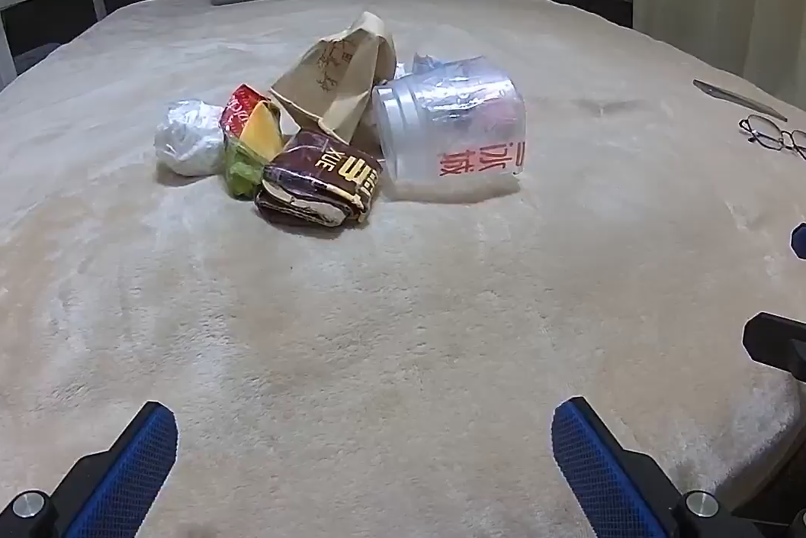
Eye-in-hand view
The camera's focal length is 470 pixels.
Going from the dark brown wrapper at [319, 181] to the brown paper bag at [338, 78] in camera left/right, up/down and forward/back terms: 5 mm to the right, 84 mm up and 62 mm forward.
Moving the white crumpled bag at [191, 136] over to the brown paper bag at [338, 78] requires a horizontal shift in the frame to the right.
In order to be centred horizontally, the red-yellow-green packet would have to be shifted to the right.
